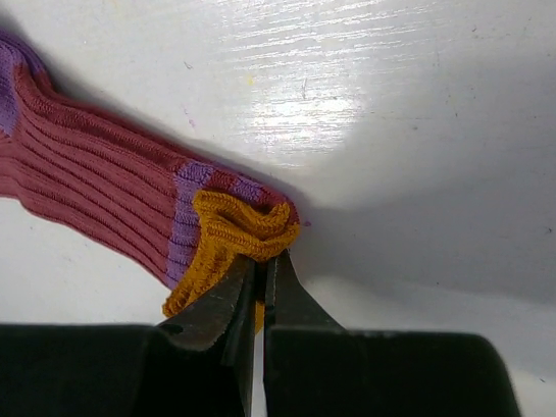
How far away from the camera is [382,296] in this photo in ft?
0.47

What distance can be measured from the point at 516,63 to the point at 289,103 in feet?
0.19

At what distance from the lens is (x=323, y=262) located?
0.488 ft

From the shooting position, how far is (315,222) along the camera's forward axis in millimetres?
140

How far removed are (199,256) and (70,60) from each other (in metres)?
0.09

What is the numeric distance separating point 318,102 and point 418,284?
0.227 ft

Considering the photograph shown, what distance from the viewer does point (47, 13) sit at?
143 millimetres

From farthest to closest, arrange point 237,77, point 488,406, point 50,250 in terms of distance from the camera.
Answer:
point 50,250, point 237,77, point 488,406

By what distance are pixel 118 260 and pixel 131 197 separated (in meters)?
0.07

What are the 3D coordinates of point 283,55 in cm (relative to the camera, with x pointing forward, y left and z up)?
(11.0, -0.1, 4.2)

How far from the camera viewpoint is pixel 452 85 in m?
0.09

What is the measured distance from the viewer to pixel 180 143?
14.9cm

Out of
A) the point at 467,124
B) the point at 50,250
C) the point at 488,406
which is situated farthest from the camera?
the point at 50,250

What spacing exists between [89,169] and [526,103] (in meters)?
0.16

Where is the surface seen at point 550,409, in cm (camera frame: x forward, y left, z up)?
(13.8, -9.5, -7.0)

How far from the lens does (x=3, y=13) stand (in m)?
0.15

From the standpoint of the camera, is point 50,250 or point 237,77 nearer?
point 237,77

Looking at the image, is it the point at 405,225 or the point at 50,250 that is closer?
the point at 405,225

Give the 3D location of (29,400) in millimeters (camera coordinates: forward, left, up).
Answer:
(30, 19, -15)

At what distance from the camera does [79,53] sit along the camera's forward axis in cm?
14.6

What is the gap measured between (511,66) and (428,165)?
0.03 m

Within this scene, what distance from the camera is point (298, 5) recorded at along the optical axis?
100 mm

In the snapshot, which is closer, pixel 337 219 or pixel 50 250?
pixel 337 219
